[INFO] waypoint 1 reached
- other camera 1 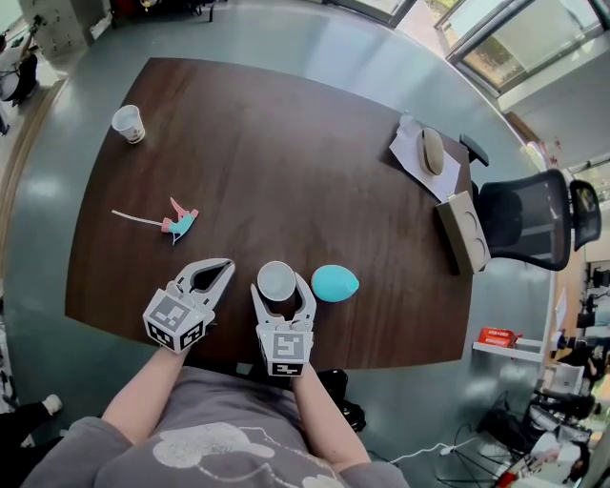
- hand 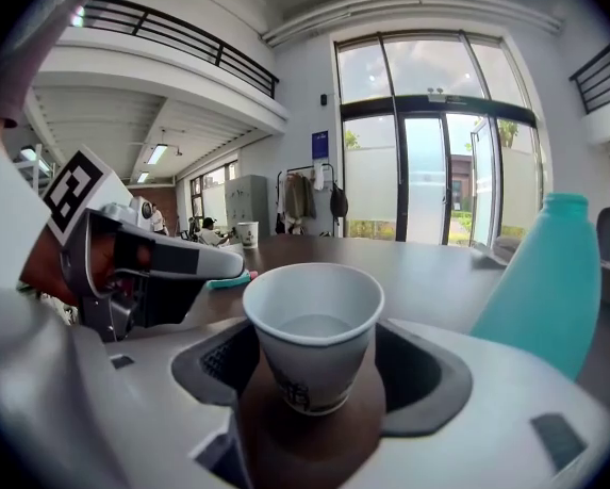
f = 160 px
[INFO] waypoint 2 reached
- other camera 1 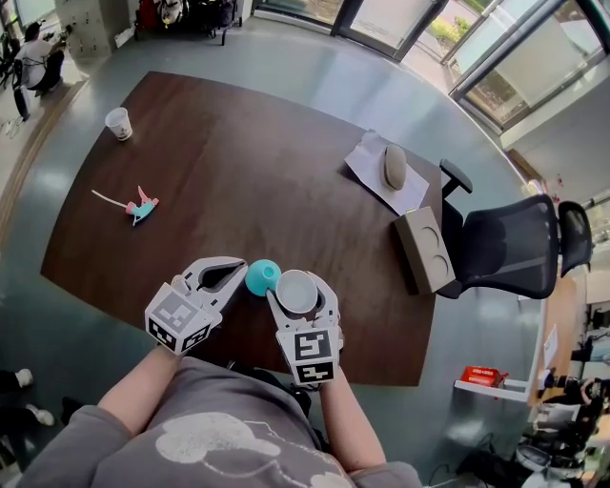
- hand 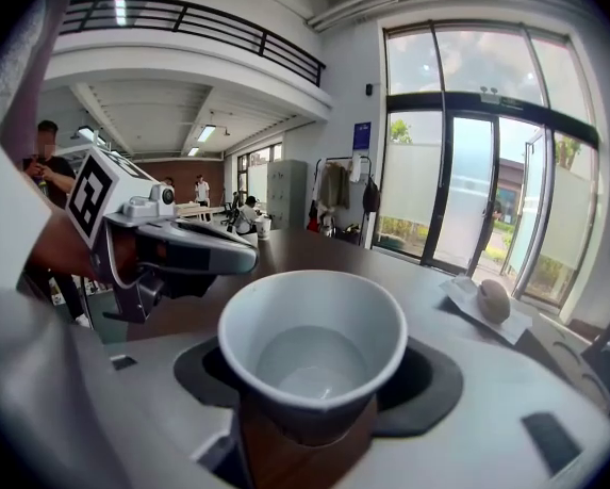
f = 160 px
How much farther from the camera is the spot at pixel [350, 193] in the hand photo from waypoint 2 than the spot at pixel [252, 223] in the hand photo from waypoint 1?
200 cm
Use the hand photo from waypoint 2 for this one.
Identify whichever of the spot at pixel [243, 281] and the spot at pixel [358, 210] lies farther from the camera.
The spot at pixel [358, 210]
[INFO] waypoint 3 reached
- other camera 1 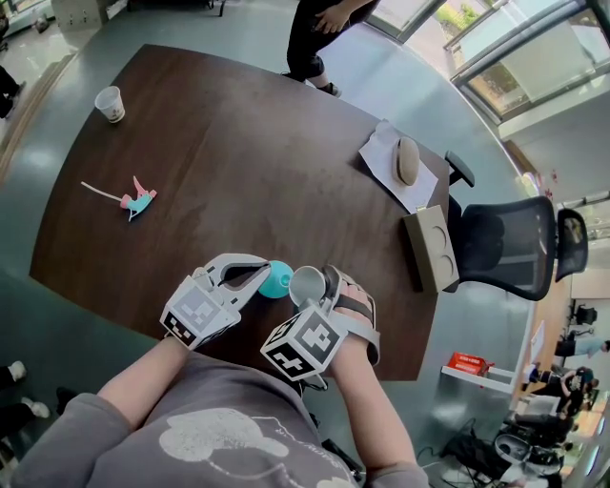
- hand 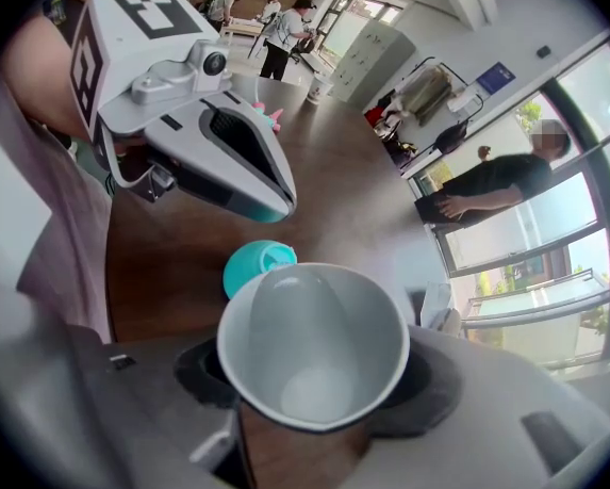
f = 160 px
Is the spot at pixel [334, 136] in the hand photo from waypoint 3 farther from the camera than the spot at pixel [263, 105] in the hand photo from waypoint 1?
No
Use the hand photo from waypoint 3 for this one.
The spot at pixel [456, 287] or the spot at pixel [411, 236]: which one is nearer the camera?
The spot at pixel [411, 236]
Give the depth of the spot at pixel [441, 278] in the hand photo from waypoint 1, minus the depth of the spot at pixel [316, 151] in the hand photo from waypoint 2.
-267 cm
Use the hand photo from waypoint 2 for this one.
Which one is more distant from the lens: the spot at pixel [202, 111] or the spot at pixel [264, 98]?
The spot at pixel [202, 111]
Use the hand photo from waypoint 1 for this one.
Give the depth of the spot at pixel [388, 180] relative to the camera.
228 cm
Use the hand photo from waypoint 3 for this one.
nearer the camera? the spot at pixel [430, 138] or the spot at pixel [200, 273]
The spot at pixel [200, 273]
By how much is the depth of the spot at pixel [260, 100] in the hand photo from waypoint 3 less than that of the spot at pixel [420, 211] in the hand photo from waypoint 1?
176 cm
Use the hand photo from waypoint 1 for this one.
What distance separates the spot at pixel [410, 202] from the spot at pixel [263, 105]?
288 cm
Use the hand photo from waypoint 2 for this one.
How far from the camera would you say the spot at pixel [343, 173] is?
240 cm
